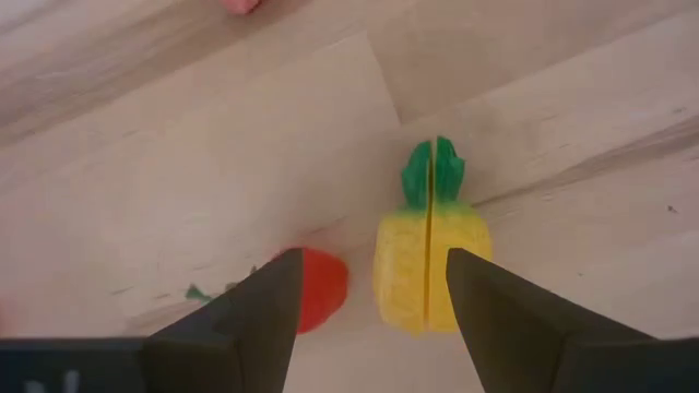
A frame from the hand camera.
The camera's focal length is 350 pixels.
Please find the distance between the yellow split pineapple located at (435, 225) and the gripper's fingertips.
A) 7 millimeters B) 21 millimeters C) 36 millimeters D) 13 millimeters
C)
